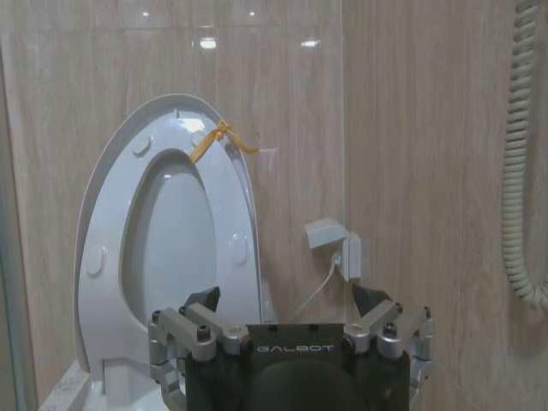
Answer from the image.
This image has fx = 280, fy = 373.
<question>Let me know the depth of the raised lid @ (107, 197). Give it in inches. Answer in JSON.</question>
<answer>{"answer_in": 23.0}</answer>
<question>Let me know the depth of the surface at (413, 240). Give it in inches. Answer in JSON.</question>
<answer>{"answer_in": 21.1}</answer>
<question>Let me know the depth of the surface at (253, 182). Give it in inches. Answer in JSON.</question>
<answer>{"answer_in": 36.2}</answer>
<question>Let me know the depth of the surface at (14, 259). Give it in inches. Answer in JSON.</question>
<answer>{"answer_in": 34.5}</answer>
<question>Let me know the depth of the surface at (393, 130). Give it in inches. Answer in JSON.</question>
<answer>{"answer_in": 23.9}</answer>
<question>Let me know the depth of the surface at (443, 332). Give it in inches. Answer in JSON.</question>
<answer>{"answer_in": 18.0}</answer>
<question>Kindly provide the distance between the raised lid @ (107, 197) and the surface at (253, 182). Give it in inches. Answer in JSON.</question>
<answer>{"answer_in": 17.3}</answer>
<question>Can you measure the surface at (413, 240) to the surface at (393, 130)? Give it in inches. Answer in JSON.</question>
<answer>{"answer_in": 7.4}</answer>
